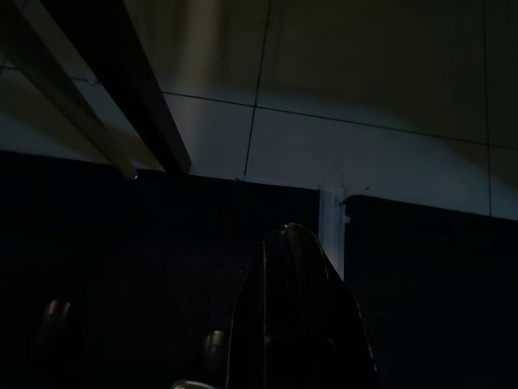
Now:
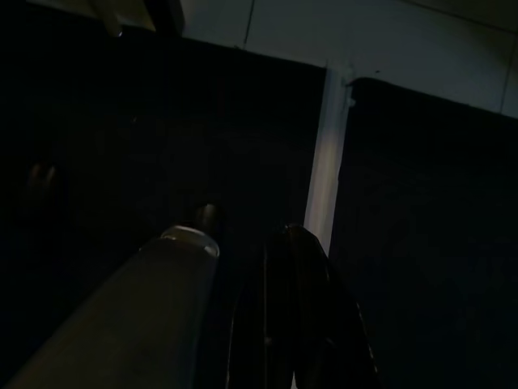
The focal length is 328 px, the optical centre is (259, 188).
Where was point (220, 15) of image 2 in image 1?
[221, 153]
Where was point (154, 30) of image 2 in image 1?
[163, 171]
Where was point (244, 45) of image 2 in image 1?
[243, 177]
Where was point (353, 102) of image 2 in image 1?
[348, 219]
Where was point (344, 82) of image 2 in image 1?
[337, 201]
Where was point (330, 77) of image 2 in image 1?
[324, 198]
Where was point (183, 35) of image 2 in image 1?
[189, 173]
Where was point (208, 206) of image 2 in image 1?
[217, 332]
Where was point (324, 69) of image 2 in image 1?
[318, 191]
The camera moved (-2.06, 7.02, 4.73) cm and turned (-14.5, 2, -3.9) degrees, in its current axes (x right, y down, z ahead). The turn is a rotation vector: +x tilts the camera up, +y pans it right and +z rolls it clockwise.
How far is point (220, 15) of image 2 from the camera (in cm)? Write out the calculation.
In image 1: (221, 153)
Lens distortion: small
With the camera's turn undone = (221, 153) rotated by (14.5, -2, 3.9) degrees = (212, 61)
Parallax in y = 61 - 15 = 46 px
Pixels from centre = 61 - 188 = -127 px
Depth = (focal length · move down - pixels from centre · move ahead) / parallax = (328 · 7.02 - (-127) · 4.73) / 46 = (2302.56 - (-600.71)) / 46 = 2903.27 / 46 = 63.1 cm
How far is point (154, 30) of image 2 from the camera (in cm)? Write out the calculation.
In image 1: (163, 171)
Lens distortion: small
With the camera's turn undone = (163, 171) rotated by (14.5, -2, 3.9) degrees = (150, 77)
Parallax in y = 77 - 30 = 47 px
Pixels from centre = 77 - 188 = -111 px
Depth = (focal length · move down - pixels from centre · move ahead) / parallax = (328 · 7.02 - (-111) · 4.73) / 47 = (2302.56 - (-525.03)) / 47 = 2827.59 / 47 = 60.2 cm
